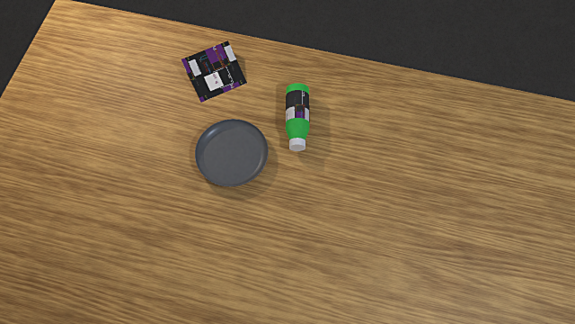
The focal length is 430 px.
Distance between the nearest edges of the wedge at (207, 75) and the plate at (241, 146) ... 0.07 meters
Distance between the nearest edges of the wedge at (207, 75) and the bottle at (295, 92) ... 0.08 meters
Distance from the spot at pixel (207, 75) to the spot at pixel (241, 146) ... 0.16 meters
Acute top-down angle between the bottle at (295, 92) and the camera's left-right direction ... 89 deg
